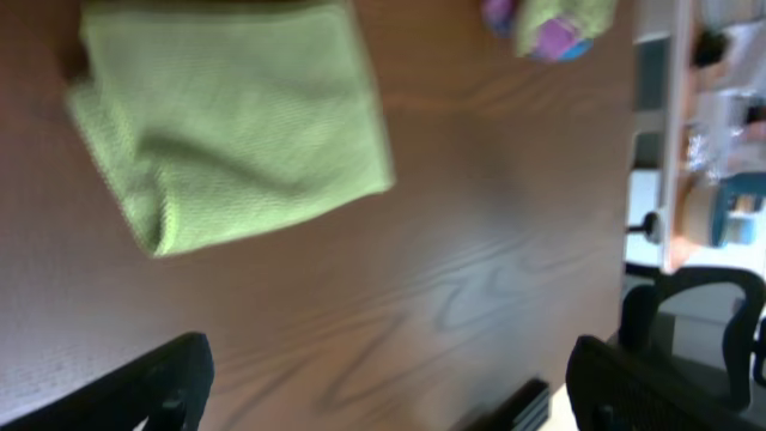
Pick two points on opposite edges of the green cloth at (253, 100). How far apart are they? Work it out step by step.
True size ≈ 16.1 cm
Edge pixels: (86, 141), (368, 72)
Apparent size = √((368 − 86)² + (141 − 72)²) = 290 px
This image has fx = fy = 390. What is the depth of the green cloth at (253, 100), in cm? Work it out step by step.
Distance from the camera = focal length × true size ÷ apparent size = 390 × 16.1 ÷ 290 = 21.7 cm
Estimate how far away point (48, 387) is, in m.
0.195
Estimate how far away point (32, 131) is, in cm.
18.0
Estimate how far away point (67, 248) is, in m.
0.193
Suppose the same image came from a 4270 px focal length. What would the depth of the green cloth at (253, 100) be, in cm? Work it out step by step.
Distance from the camera = focal length × true size ÷ apparent size = 4270 × 16.1 ÷ 290 = 237.1 cm
